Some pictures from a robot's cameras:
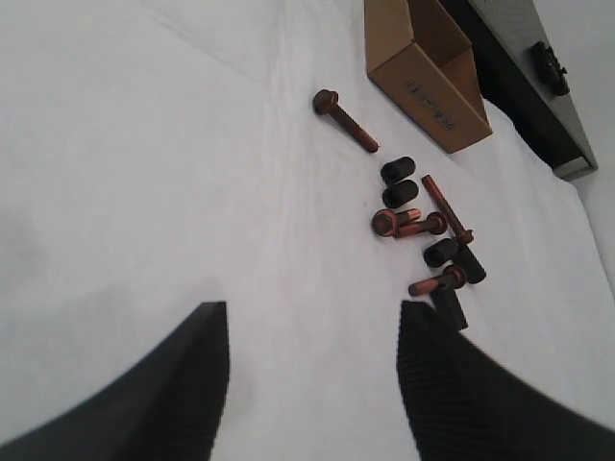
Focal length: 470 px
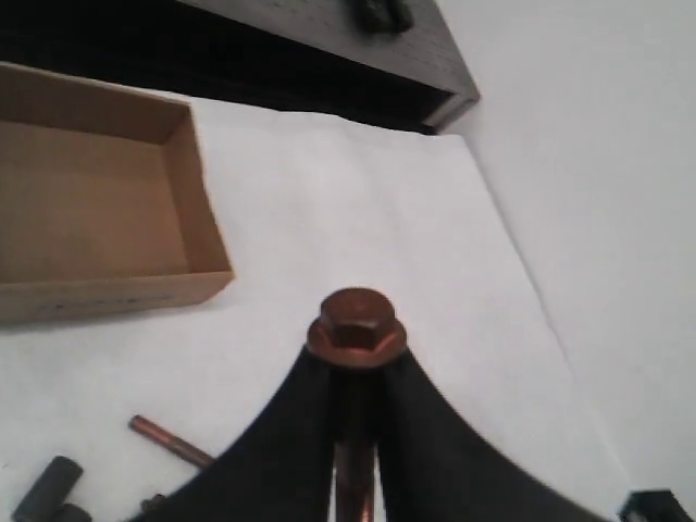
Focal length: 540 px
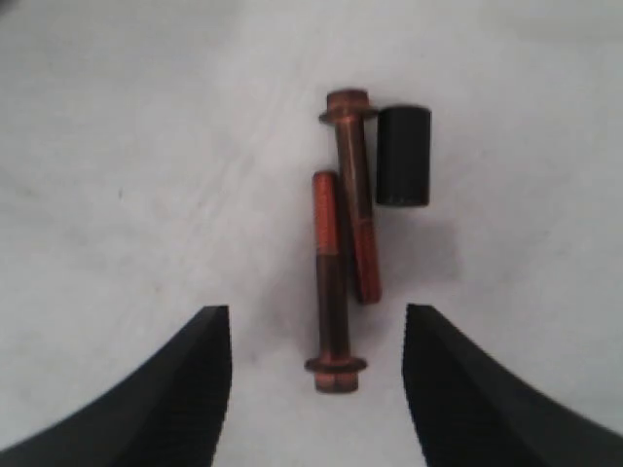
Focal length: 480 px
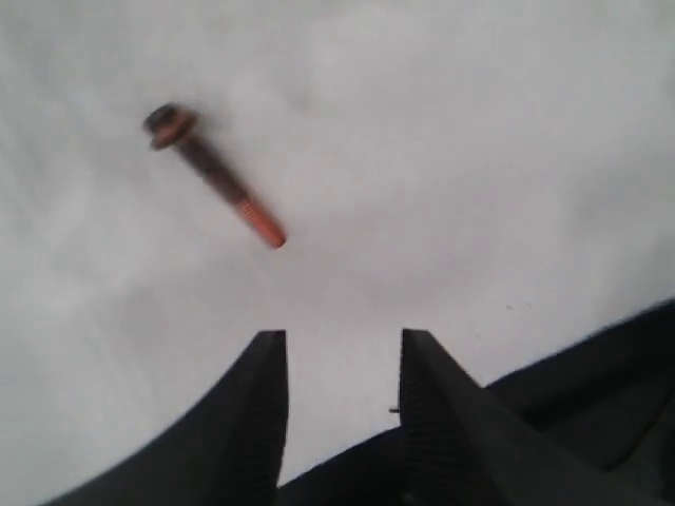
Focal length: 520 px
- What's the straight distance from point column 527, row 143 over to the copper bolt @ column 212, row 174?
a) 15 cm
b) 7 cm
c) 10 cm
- a)
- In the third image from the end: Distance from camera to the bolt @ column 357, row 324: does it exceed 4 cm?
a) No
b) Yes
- b)
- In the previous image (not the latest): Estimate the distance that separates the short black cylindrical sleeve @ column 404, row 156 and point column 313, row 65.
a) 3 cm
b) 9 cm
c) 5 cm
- c)
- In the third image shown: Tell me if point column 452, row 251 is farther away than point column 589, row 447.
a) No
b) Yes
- b)
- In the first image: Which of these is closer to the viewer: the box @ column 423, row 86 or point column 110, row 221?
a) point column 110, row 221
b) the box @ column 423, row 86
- a)
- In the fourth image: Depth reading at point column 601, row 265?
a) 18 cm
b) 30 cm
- b)
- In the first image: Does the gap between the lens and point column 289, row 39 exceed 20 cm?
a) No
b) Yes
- b)
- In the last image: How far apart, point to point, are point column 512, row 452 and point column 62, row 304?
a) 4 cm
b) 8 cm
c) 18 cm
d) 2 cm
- c)
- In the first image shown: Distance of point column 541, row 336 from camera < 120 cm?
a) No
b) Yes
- b)
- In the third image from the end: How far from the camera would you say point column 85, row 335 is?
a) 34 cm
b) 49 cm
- a)
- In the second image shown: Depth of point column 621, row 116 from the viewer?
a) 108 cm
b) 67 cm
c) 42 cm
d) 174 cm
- b)
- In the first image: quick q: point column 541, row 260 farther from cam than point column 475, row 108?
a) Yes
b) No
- a)
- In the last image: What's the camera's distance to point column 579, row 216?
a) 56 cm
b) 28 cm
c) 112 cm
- b)
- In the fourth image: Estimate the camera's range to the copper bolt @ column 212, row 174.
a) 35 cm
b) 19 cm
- b)
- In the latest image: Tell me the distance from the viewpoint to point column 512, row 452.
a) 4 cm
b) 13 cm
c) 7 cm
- c)
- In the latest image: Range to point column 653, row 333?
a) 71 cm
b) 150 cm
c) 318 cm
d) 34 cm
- d)
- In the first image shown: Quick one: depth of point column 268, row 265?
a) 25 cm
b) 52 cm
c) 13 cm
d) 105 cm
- a)
